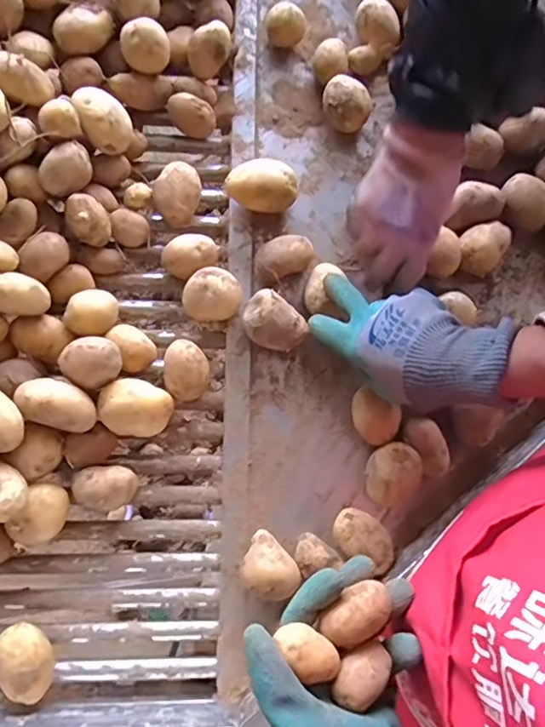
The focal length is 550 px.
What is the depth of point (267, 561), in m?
0.477
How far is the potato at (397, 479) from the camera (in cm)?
51.8
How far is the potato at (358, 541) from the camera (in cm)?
50.9
